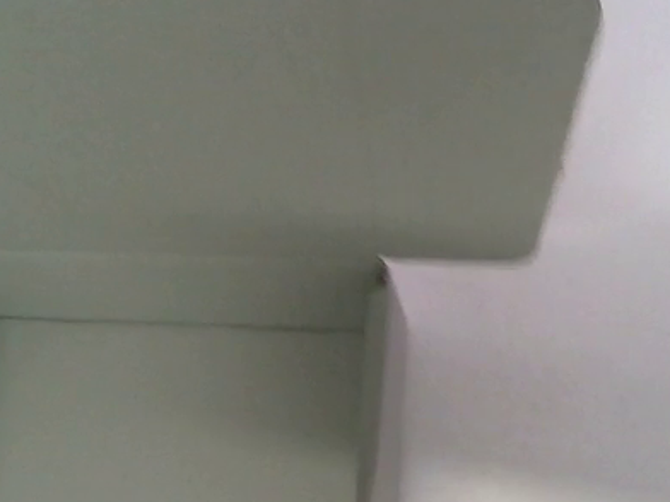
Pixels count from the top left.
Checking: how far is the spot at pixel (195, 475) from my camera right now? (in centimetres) 19.4 centimeters
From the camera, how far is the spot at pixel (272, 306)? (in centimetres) 19.5 centimeters
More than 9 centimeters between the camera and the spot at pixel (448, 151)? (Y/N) Y
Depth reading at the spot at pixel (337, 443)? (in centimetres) 19.3 centimeters
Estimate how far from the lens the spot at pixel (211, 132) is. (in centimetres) 12.7 centimeters
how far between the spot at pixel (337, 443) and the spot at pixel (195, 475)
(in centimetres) 4.3 centimeters
